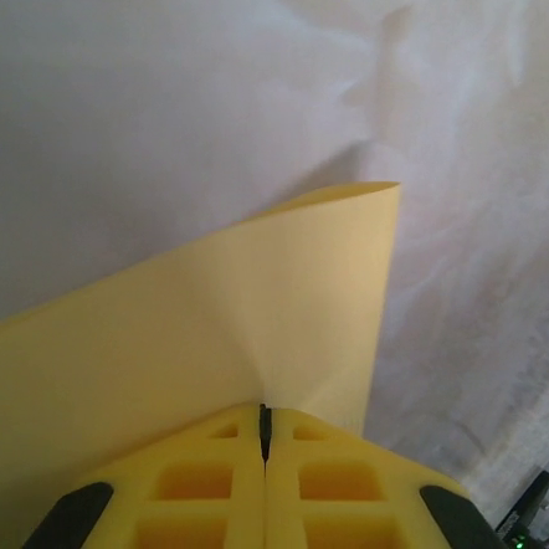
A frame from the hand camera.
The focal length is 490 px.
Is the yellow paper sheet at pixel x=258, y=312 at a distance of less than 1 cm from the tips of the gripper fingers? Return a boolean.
false
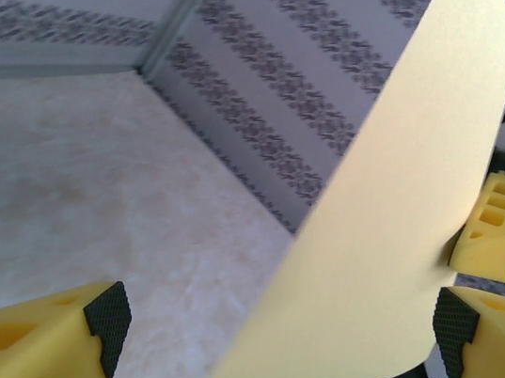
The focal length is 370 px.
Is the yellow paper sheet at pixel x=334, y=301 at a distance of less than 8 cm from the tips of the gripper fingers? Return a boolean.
true
